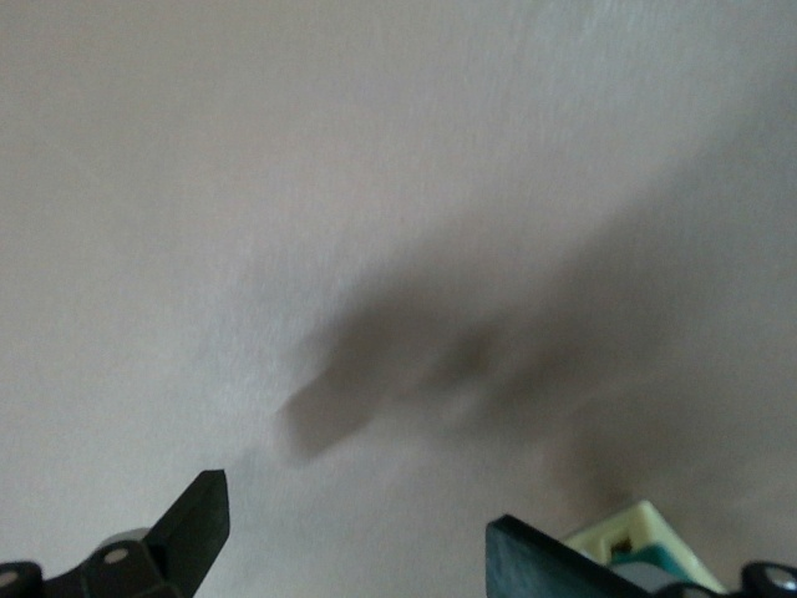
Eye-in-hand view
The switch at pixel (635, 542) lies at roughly 0.128 metres from the camera.
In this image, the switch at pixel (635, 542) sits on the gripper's right.
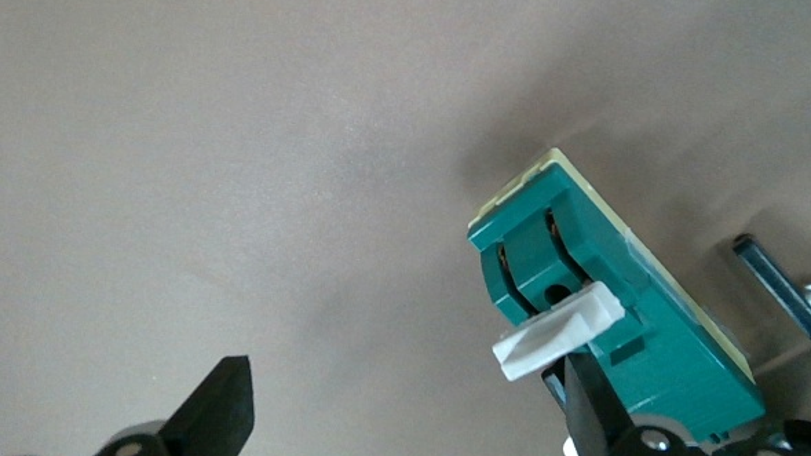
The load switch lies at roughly 0.159 metres from the camera.
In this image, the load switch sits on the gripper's right.
